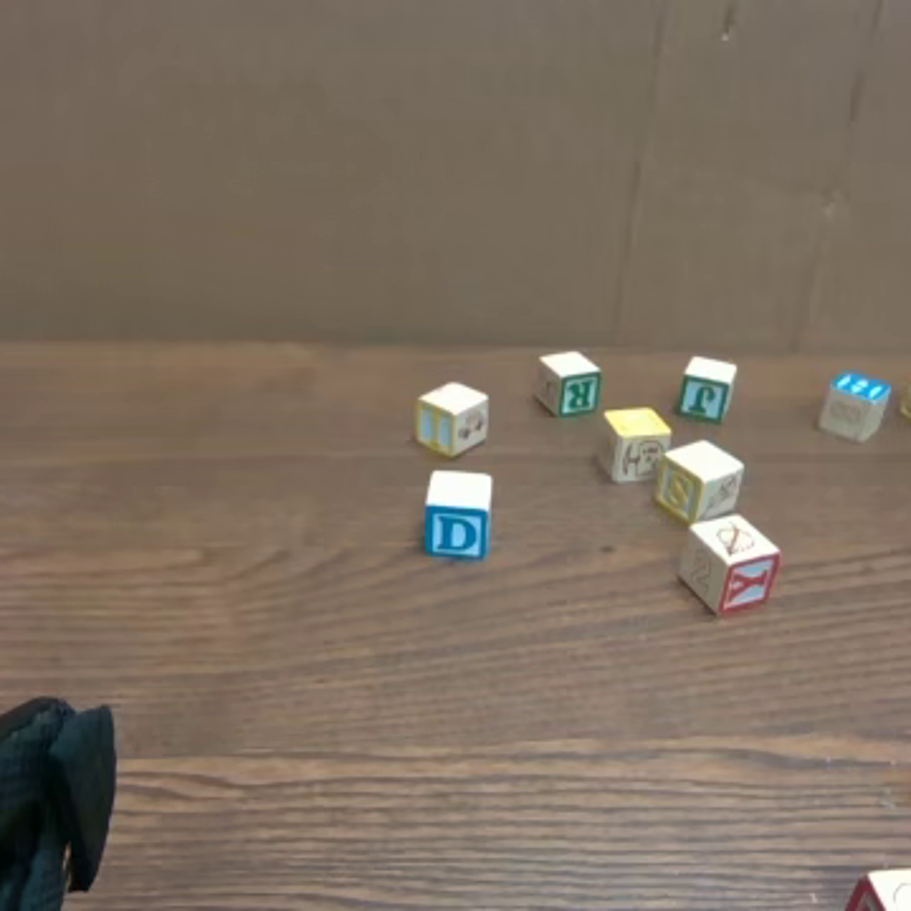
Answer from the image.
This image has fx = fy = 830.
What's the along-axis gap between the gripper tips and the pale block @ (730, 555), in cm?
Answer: 23.2 centimeters
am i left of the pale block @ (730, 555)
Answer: yes
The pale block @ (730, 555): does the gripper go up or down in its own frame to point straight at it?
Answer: down
